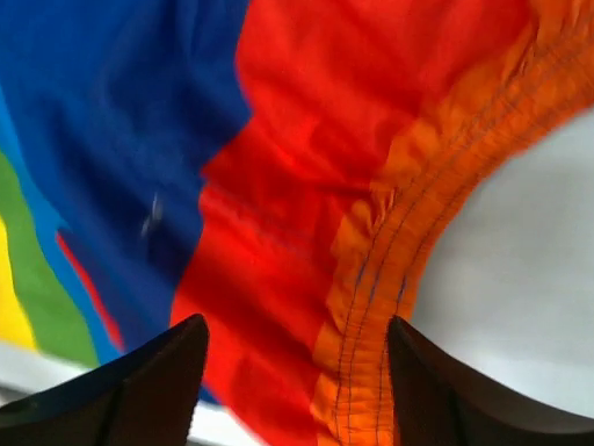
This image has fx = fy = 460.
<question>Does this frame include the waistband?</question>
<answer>Yep.</answer>
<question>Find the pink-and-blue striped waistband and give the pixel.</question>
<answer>I can't see the pink-and-blue striped waistband here.</answer>
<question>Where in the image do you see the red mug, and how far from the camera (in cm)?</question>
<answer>I can't find the red mug in this picture.</answer>
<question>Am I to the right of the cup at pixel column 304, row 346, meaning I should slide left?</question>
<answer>I'd need a view that shows the cup, and this one doesn't.</answer>
